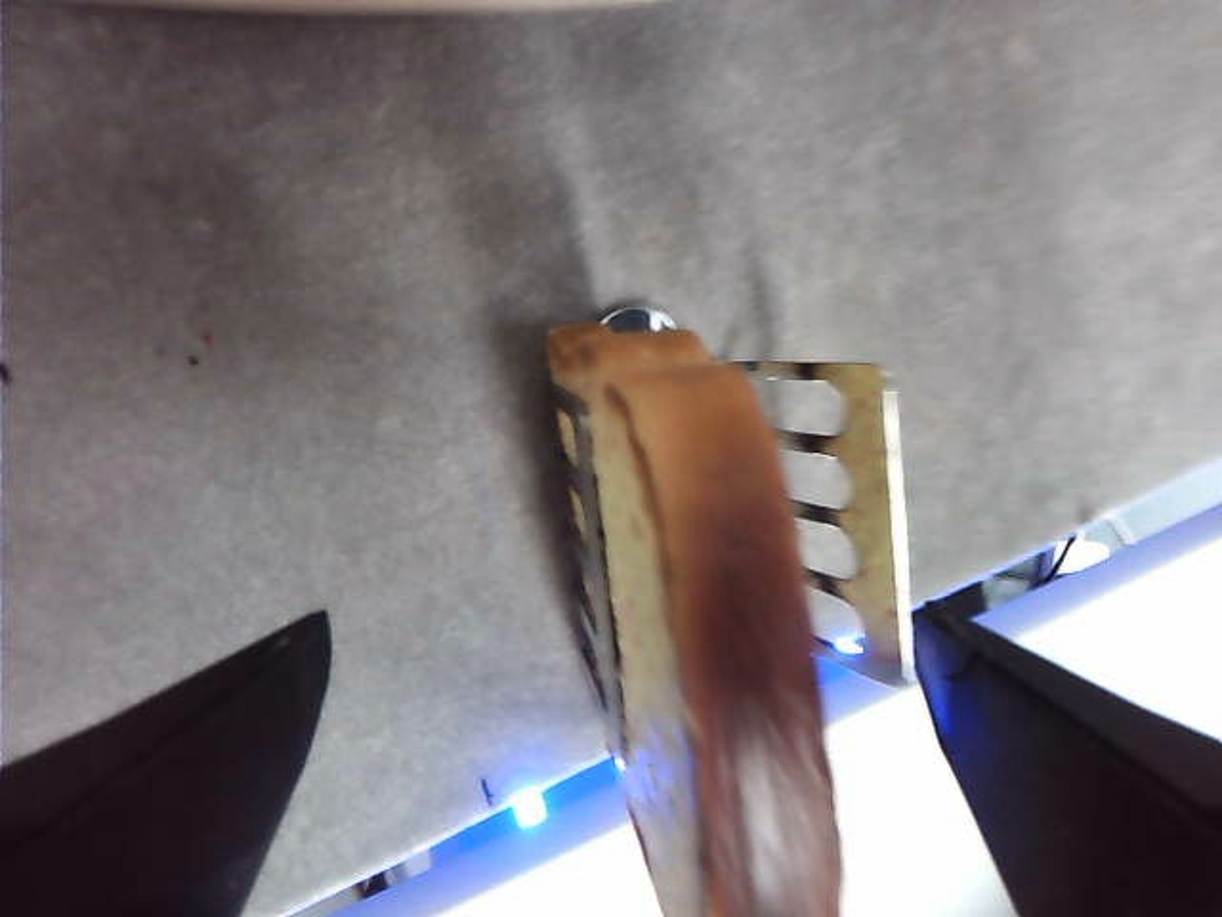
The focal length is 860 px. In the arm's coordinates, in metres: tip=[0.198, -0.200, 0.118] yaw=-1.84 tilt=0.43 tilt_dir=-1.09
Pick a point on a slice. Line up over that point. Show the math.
Slice: at (707, 633)
Where the gripper would land: (624, 634)
Error right in the image ≈ 0.000 m
Error up in the image ≈ 0.008 m
Image right, in the arm's axes = (cos(yaw), sin(yaw)) = (cos(-1.84), sin(-1.84)) = (-0.266, -0.964)
Image up, in the arm's axes = (-sin(yaw), cos(yaw)) = (0.964, -0.266)
Move = error right × image right + error up × image up = 0.000 × (-0.266, -0.964) + 0.008 × (0.964, -0.266) = (0.008, -0.002) m
New position = tip + move = (0.198, -0.200) + (0.008, -0.002) = (0.206, -0.202) m
Distance to move = √(0.008² + (-0.002)²) = 0.008 m
Already lined up (within 0.02 m)? 0.008 < 0.02, so yes
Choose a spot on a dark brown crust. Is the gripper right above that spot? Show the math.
Dark brown crust: at (715, 574)
Where the gripper would land: (624, 634)
Error right in the image ≈ 0.001 m
Error up in the image ≈ 0.015 m
Image right, in the arm's axes = (cos(yaw), sin(yaw)) = (cos(-1.84), sin(-1.84)) = (-0.266, -0.964)
Image up, in the arm's axes = (-sin(yaw), cos(yaw)) = (0.964, -0.266)
Move = error right × image right + error up × image up = 0.001 × (-0.266, -0.964) + 0.015 × (0.964, -0.266) = (0.014, -0.005) m
New position = tip + move = (0.198, -0.200) + (0.014, -0.005) = (0.212, -0.205) m
Distance to move = √(0.014² + (-0.005)²) = 0.015 m
Lined up (within 0.02 m)? 0.015 < 0.02, so yes
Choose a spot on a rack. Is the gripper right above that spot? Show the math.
Rack: at (844, 503)
Where the gripper would land: (624, 634)
Error right in the image ≈ 0.087 m
Error up in the image ≈ 0.008 m
Image right, in the arm's axes = (cos(yaw), sin(yaw)) = (cos(-1.84), sin(-1.84)) = (-0.266, -0.964)
Image up, in the arm's axes = (-sin(yaw), cos(yaw)) = (0.964, -0.266)
Move = error right × image right + error up × image up = 0.087 × (-0.266, -0.964) + 0.008 × (0.964, -0.266) = (-0.015, -0.086) m
New position = tip + move = (0.198, -0.200) + (-0.015, -0.086) = (0.183, -0.286) m
Distance to move = √((-0.015)² + (-0.086)²) = 0.087 m
Lined up (within 0.02 m)? 0.087 ≥ 0.02, so no
